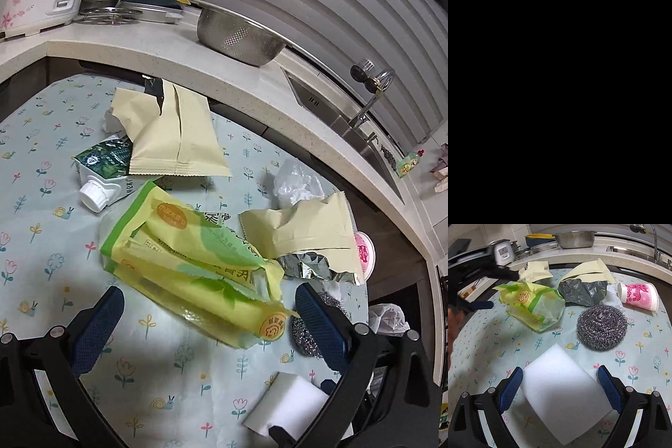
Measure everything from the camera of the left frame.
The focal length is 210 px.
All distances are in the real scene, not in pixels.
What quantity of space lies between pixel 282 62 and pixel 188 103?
747 mm

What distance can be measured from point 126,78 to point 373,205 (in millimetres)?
651

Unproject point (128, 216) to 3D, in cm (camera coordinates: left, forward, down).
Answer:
(6.3, 13.1, -0.5)

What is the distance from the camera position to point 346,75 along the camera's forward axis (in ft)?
2.171

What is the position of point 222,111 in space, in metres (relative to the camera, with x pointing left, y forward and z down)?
(0.001, 0.349, -0.203)

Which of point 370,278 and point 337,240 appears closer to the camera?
point 337,240

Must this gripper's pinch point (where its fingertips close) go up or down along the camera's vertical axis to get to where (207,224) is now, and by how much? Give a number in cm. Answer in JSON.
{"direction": "up", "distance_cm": 3.4}

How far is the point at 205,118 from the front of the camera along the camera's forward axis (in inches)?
8.19

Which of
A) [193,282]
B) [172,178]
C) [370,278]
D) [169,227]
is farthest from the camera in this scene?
[370,278]

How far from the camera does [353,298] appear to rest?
28.3cm

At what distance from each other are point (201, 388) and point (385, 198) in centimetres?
57.1

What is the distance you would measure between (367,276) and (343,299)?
2.17 inches

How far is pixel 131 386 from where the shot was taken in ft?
0.392

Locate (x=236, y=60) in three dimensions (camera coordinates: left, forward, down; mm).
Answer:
(-41, 408, -399)

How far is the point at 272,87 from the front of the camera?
39.2 centimetres

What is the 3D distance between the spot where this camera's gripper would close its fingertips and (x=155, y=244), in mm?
55

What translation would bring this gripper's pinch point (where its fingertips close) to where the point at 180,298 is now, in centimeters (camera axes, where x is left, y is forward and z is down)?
(2.2, 2.0, 2.2)

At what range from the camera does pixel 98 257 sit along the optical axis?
0.159 meters

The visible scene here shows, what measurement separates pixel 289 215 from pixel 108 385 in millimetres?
226

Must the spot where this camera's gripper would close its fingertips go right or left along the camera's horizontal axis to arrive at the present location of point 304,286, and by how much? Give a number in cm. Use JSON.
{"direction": "right", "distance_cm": 5.3}

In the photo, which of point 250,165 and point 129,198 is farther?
point 250,165

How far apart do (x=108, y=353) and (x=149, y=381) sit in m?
0.040

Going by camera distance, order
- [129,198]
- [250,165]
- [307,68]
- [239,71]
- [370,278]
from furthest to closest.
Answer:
[370,278] > [307,68] > [239,71] > [250,165] > [129,198]

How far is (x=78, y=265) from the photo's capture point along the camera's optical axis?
14.7 centimetres

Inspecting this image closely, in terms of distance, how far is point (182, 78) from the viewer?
0.291 m

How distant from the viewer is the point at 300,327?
7.91 inches

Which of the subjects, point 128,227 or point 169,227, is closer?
point 128,227
